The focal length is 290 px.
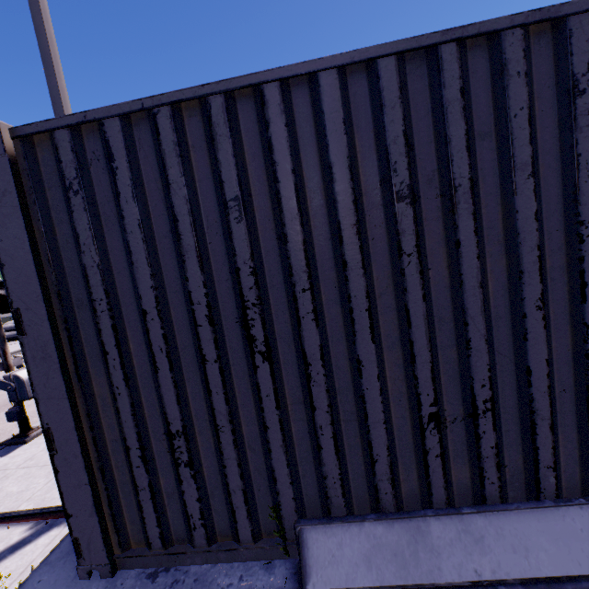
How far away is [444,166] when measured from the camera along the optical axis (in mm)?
1431

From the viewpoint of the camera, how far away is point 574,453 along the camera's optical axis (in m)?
1.56

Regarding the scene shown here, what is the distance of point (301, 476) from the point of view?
170cm

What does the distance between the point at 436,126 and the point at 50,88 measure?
593 centimetres

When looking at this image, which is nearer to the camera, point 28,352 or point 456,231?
point 456,231

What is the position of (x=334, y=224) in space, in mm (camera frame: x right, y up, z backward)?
(204, 359, -1502)

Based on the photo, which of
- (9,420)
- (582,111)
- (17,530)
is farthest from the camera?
(9,420)

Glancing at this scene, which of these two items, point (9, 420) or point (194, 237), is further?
point (9, 420)

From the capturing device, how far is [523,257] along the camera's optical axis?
1438 millimetres

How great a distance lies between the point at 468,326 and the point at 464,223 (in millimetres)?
516

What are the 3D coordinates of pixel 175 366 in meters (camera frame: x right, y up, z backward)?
(-0.67, -0.41, -1.66)

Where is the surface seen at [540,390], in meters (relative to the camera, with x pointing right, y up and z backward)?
(1.26, -0.49, -1.51)

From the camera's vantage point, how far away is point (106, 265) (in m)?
1.62

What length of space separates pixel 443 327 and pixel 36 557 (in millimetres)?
5659

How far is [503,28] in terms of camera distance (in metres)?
1.33

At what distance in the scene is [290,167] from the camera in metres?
1.47

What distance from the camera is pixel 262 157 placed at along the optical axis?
1510 mm

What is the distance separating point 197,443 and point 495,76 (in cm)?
244

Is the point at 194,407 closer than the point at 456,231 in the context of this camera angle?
No

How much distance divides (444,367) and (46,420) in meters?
2.25

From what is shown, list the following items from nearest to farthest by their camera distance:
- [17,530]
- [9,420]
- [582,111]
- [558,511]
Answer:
[582,111]
[558,511]
[17,530]
[9,420]

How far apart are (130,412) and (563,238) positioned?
247 cm

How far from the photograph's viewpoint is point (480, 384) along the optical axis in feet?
5.00
